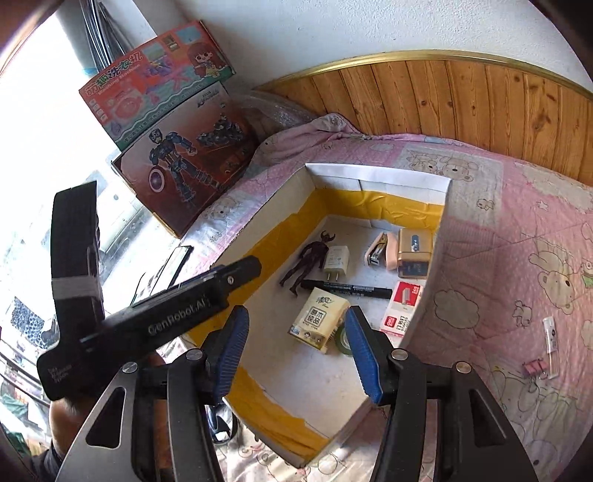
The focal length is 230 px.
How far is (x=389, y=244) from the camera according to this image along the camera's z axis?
302mm

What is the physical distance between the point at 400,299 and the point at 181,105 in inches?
29.07

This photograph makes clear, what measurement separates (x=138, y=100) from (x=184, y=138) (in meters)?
0.208

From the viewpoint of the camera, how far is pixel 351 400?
8.53 inches

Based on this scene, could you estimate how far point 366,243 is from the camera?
34.9cm

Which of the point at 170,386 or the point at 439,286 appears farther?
the point at 439,286

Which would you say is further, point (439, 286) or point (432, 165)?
point (432, 165)

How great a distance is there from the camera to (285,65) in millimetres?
508

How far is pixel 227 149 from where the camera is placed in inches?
27.03

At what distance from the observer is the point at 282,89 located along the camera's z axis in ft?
1.926

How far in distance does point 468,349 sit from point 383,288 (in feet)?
0.458

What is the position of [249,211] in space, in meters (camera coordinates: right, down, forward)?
(-0.117, -0.101, 0.561)

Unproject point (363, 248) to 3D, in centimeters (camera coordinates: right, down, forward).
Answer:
(10.5, -0.5, 34.6)

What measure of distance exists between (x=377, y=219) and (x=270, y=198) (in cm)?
16.6

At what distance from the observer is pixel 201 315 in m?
0.098

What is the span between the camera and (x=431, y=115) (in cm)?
39.7

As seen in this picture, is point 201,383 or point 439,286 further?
point 439,286

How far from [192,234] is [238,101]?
0.472 metres

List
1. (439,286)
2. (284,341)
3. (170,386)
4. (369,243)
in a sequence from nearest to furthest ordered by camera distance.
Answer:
1. (170,386)
2. (439,286)
3. (284,341)
4. (369,243)

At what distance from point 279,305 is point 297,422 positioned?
182 mm

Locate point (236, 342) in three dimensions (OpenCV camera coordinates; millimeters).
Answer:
(-27, 41, 95)

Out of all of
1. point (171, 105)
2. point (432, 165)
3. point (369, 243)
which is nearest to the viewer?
point (369, 243)

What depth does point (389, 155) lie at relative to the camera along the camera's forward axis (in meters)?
0.473
